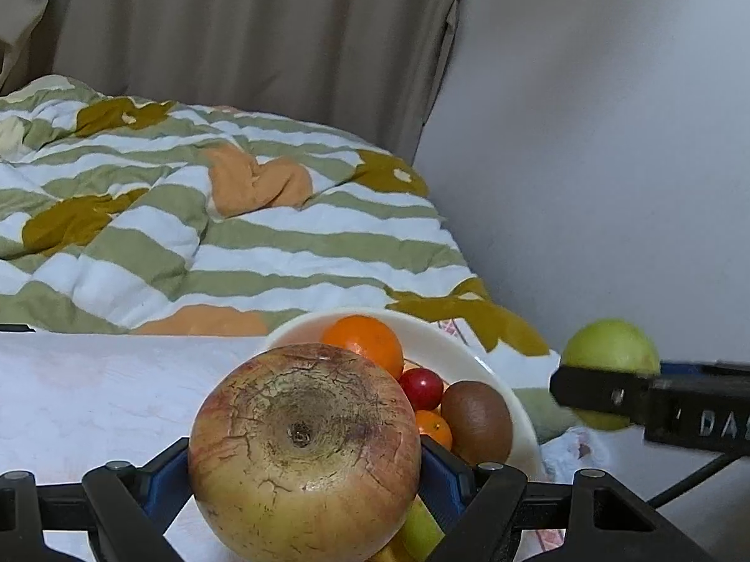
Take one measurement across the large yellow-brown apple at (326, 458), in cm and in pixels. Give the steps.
Real span ≈ 6.3 cm
Opposite edges: (189, 458), (420, 458)
Span in the image = 420 - 189 = 231 px
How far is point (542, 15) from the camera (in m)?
0.723
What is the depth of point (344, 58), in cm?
118.6
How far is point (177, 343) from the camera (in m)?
0.328
